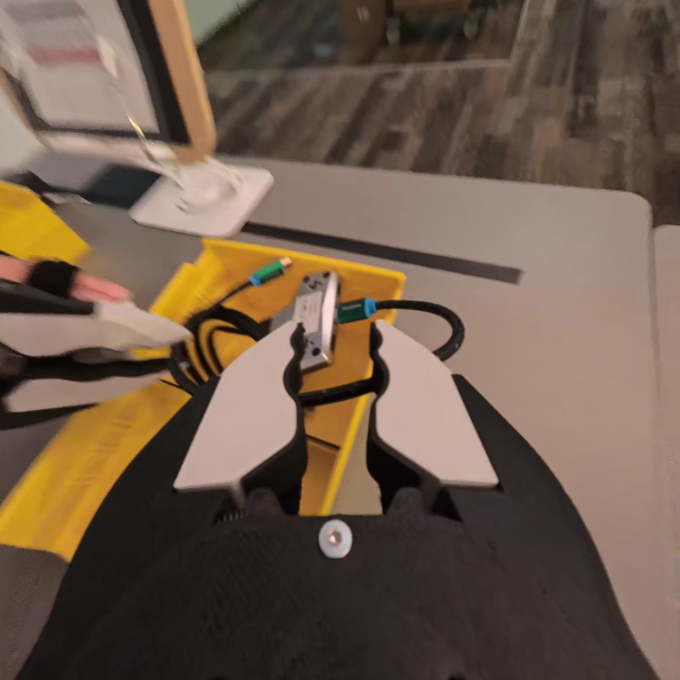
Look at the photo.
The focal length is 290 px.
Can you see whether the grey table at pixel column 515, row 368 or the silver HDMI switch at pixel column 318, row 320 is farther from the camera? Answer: The grey table.
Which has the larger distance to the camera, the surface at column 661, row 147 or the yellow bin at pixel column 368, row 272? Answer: The surface at column 661, row 147.
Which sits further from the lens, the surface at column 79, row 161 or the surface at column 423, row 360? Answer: The surface at column 79, row 161.
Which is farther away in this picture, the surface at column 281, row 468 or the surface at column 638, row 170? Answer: The surface at column 638, row 170.
